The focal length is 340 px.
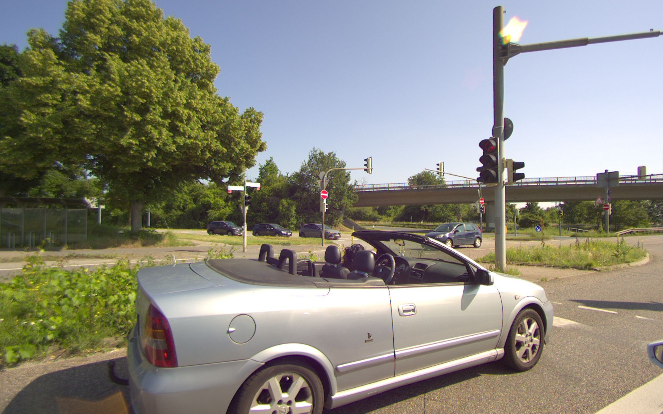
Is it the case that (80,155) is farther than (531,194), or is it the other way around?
(531,194)

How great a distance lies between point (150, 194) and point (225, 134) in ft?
20.6

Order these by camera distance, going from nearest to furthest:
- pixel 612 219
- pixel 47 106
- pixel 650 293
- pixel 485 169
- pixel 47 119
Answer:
1. pixel 650 293
2. pixel 485 169
3. pixel 47 119
4. pixel 47 106
5. pixel 612 219

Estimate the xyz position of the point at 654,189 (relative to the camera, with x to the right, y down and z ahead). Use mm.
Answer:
(49047, -2935, 52069)

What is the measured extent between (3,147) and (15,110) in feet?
10.9

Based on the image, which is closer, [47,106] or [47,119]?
[47,119]

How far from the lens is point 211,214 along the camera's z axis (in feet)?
172

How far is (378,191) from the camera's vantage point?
56314mm

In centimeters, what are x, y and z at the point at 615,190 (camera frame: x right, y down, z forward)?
(4350, -281, 5259)

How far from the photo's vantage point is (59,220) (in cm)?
2373

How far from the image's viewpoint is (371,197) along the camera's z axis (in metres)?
58.8

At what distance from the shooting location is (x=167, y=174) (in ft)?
69.5

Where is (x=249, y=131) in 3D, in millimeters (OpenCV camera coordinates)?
(-5296, -4724, 21410)

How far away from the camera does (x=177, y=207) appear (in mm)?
57003

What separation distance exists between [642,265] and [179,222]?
58.5 metres

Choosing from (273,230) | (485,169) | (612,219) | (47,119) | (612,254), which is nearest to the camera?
(485,169)

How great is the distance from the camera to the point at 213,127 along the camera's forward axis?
62.3 ft

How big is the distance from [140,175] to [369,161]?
1540cm

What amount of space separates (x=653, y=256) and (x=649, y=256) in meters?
0.17

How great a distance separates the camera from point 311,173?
2053 inches

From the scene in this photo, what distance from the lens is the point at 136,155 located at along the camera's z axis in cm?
1696

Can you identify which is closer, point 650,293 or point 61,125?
point 650,293

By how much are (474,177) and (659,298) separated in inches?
172
